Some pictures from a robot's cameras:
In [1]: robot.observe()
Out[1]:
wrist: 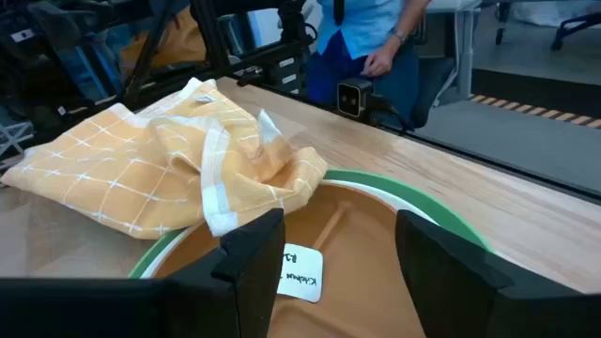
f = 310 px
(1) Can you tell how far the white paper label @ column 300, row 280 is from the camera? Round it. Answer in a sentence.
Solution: The camera sees the white paper label @ column 300, row 280 at a depth of 21 cm.
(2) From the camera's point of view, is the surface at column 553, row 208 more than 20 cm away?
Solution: Yes.
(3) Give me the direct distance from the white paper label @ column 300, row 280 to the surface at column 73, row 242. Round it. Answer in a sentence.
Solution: The distance of the white paper label @ column 300, row 280 from the surface at column 73, row 242 is about 25 cm.
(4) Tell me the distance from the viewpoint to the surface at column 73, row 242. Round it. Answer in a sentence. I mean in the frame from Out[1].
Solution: The camera's distance to the surface at column 73, row 242 comes out to 31 cm.
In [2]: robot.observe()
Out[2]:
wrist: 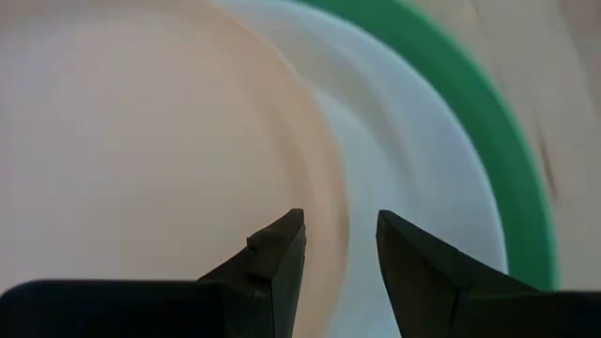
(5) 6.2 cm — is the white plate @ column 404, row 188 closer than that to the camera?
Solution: No.
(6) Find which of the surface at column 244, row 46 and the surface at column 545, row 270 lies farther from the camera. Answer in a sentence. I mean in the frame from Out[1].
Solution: Measured from the camera, the farther of the surface at column 244, row 46 and the surface at column 545, row 270 is the surface at column 244, row 46.
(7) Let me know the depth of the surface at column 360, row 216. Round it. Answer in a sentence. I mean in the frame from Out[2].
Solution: The depth of the surface at column 360, row 216 is 14 cm.
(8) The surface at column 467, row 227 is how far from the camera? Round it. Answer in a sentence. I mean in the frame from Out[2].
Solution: The picture puts the surface at column 467, row 227 at a depth of 13 cm.
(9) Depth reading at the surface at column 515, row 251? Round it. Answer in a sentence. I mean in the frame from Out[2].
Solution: The surface at column 515, row 251 has a depth from the camera of 14 cm.
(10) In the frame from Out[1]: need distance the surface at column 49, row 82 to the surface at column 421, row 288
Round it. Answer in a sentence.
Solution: As the crow flies, the surface at column 49, row 82 to the surface at column 421, row 288 is 71 cm.
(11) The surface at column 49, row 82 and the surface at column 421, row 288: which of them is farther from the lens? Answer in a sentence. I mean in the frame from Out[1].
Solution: Of the surface at column 49, row 82 and the surface at column 421, row 288, the one with the larger depth is the surface at column 49, row 82.
